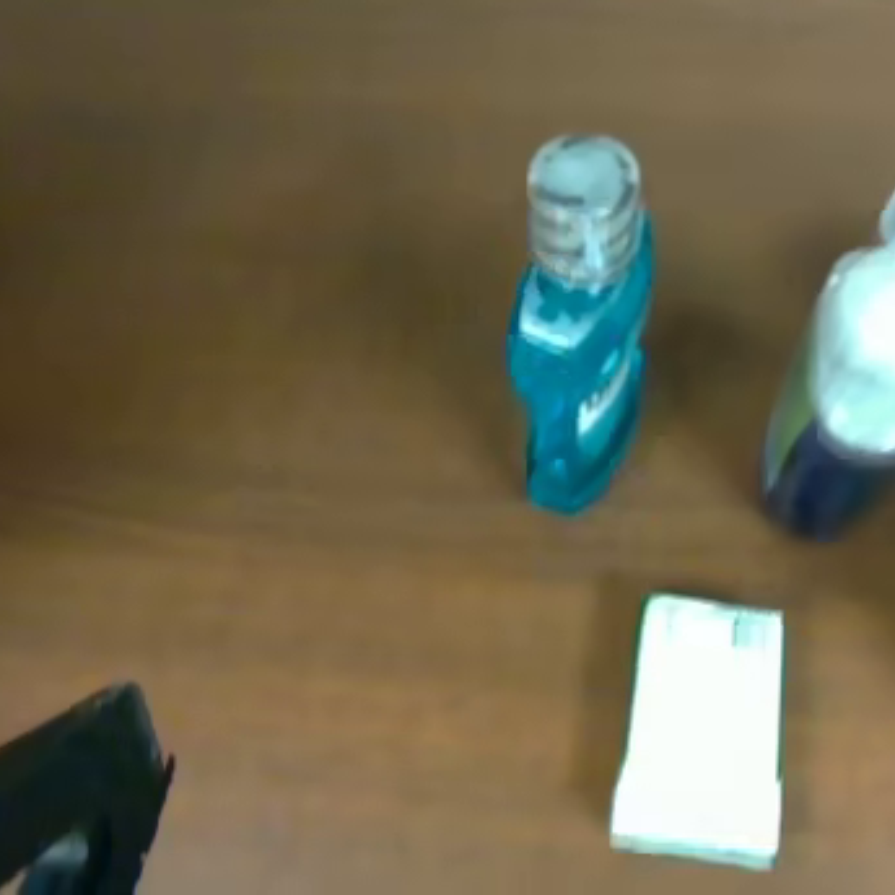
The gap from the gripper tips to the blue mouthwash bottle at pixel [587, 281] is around 17.3 centimetres.
